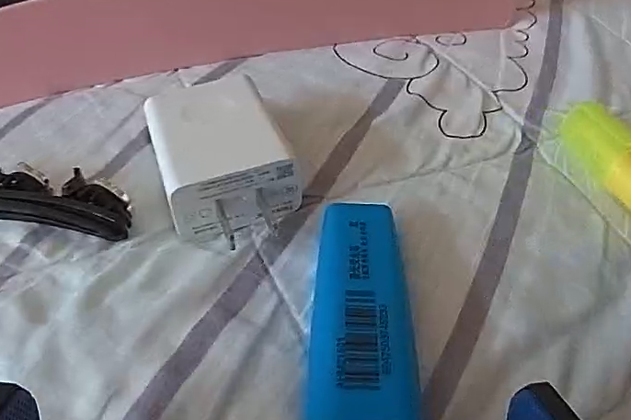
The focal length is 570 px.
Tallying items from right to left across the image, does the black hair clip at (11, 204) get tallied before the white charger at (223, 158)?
No.
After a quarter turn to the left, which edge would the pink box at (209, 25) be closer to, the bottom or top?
Bottom.
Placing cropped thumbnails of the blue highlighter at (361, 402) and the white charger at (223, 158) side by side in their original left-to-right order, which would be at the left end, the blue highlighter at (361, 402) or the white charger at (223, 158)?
The white charger.
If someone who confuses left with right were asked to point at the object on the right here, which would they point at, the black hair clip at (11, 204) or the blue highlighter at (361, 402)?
The black hair clip.
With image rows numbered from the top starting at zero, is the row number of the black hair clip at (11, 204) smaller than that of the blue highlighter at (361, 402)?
Yes.
